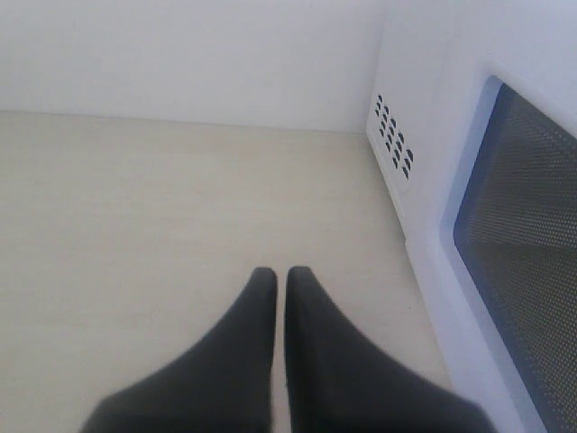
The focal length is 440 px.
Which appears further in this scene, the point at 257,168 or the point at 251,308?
the point at 257,168

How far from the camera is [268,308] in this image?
9.2cm

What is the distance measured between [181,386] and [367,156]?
0.561 meters

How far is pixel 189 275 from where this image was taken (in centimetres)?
38.5

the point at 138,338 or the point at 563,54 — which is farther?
the point at 138,338

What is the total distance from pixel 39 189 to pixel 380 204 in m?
0.374

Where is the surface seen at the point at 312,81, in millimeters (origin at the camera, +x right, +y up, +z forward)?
(35, 158, 612)

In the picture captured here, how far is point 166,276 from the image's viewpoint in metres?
0.383

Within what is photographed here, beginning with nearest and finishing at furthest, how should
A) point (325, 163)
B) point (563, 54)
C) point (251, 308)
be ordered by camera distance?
1. point (251, 308)
2. point (563, 54)
3. point (325, 163)

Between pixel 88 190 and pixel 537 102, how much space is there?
43.3 cm

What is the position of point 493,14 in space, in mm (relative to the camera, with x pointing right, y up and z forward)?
(131, 115, 284)

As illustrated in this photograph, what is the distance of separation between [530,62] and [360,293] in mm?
220

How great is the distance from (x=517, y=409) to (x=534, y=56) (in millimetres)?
183

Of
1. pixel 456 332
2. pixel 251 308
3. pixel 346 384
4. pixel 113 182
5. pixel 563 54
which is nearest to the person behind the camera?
pixel 346 384

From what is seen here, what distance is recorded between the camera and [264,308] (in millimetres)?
92

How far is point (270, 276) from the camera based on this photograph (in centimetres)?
11.0

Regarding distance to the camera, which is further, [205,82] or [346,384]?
[205,82]

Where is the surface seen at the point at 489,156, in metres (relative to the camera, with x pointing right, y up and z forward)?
(0.132, 0.026, 0.290)

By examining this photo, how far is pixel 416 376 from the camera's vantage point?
0.219 feet

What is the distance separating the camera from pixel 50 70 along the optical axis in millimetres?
605

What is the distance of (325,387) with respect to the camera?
6.2 centimetres

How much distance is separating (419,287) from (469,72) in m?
0.177

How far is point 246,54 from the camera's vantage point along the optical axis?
59.1 cm
